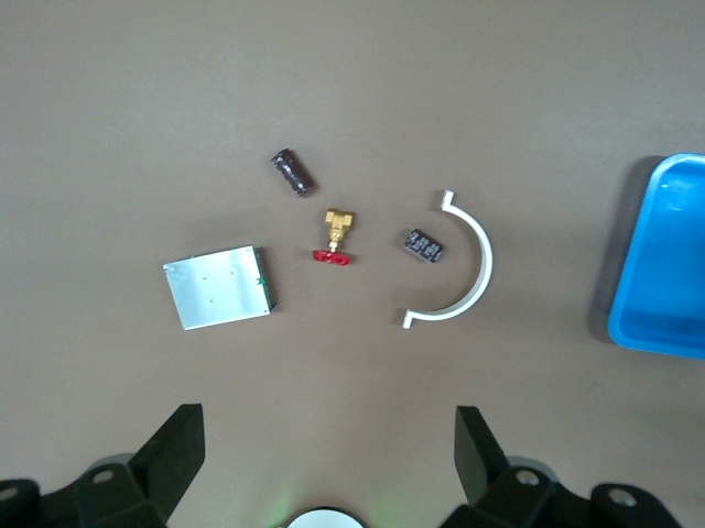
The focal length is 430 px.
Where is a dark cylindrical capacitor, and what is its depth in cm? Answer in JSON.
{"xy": [294, 173], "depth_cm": 56.3}
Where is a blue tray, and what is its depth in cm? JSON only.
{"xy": [657, 316], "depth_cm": 60.2}
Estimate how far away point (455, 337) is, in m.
0.627
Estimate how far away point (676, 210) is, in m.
0.568
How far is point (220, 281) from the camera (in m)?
0.586
